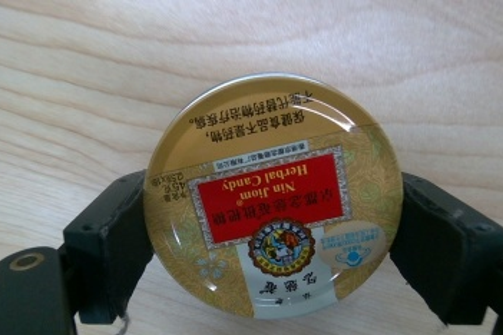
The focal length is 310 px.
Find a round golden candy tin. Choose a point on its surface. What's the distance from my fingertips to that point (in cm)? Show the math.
Where the fingertips would meet: pixel (266, 189), depth ≈ 11.2 cm
Round golden candy tin: pixel (274, 182), depth ≈ 7.6 cm
Ahead = object depth - fingertip depth = 7.6 - 11.2 = -3.6 cm
Right of the fingertips ≈ -0.1 cm
Down from the fingertips ≈ -0.4 cm
Total distance = √(ahead² + right² + down²) = √((-3.6)² + (-0.1)² + (-0.4)²) = 3.6 cm
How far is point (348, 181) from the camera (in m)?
0.076
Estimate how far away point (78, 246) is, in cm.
6.4
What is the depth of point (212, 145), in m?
0.074
